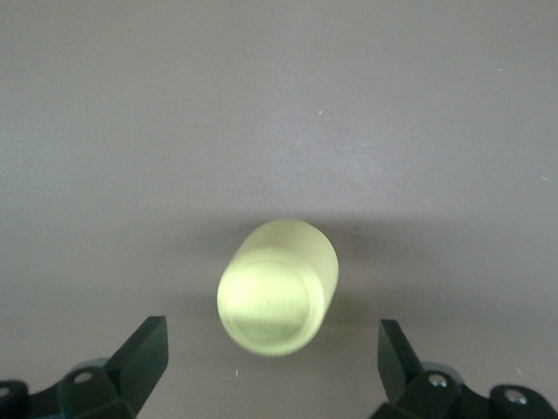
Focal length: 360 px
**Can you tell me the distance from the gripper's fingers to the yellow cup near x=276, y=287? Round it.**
2 centimetres.

